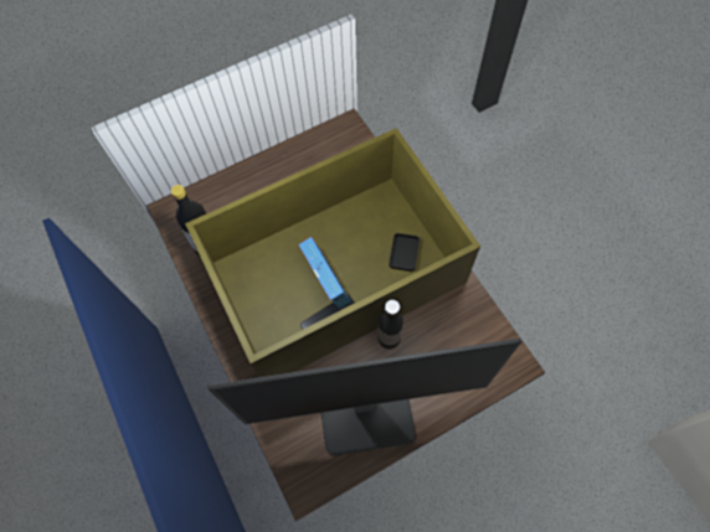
1. Does the point at column 361, row 419 lie farther from the camera than the point at column 94, row 237? Answer yes or no.
No.
2. Is the point at column 261, row 331 more in the foreground than the monitor at column 364, row 392? Answer yes or no.
No.
3. I'm trying to figure out if the tray at column 404, row 252 or the bottle at column 390, row 326 is closer to the camera. Which?
The bottle.
4. depth of the box at column 325, row 273
Roughly is fine.
Around 1.5 m.
5. Work out how far the bottle at column 390, row 326 is from the monitor at column 364, row 392. Roughly is fine.
Around 0.2 m.
6. What's the distance between the tray at column 404, row 252 and the point at column 61, row 361? Roughly is fine.
Around 1.6 m.
